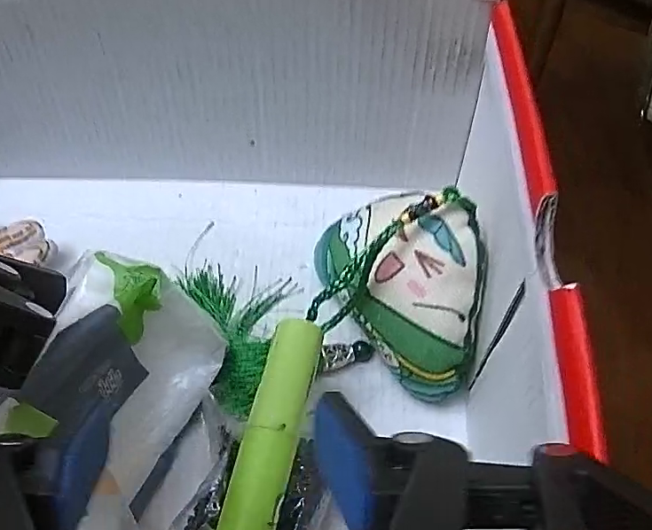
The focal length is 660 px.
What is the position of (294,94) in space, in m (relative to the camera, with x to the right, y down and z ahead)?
(-0.012, -0.069, 0.263)

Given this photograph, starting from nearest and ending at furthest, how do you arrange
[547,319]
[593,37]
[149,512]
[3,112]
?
[547,319], [149,512], [3,112], [593,37]

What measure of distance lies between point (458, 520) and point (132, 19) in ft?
0.72

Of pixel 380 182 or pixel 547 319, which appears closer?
pixel 547 319

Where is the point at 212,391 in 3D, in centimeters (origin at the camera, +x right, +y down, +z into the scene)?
(-4.1, 4.7, 24.1)

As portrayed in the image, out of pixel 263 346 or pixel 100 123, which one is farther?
pixel 100 123

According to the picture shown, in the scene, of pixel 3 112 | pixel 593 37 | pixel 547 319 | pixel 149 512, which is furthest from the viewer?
pixel 593 37

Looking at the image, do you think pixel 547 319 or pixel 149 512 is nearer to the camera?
pixel 547 319

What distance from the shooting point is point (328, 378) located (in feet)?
0.83

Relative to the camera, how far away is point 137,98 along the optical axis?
26.5cm

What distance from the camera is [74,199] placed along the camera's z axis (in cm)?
29.7

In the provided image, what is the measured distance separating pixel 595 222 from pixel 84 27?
122.6 cm

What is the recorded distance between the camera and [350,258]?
0.24 meters

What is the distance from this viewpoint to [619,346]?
3.678 ft

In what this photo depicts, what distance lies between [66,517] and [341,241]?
0.18 metres

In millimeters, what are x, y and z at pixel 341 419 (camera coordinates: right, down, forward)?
(3, 29, 122)

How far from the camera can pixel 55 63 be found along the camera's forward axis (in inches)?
9.76

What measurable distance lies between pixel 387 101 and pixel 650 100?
3.248 ft

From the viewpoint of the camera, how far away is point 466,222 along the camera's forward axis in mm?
224

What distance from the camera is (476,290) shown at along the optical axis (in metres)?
0.23

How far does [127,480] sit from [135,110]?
154 millimetres

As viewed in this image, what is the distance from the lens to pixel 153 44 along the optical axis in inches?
9.55

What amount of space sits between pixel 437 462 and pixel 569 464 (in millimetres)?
20
